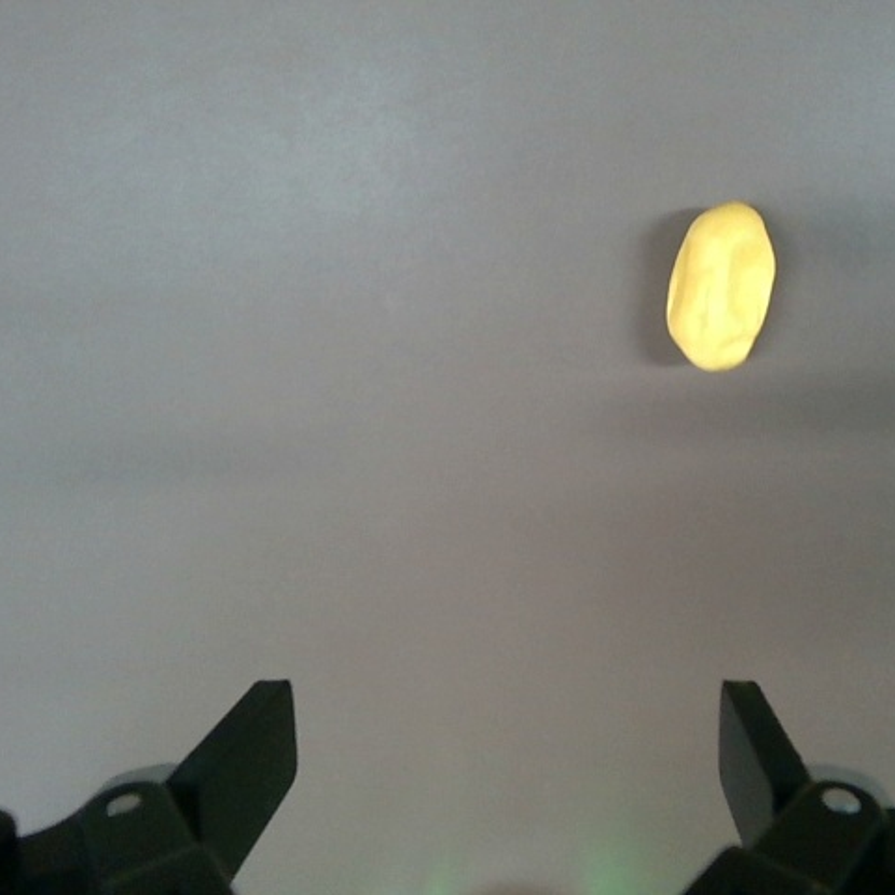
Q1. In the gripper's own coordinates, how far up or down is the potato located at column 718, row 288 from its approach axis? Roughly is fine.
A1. Up by 0.13 m.

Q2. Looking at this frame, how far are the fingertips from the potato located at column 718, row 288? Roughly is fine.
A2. 0.28 m.

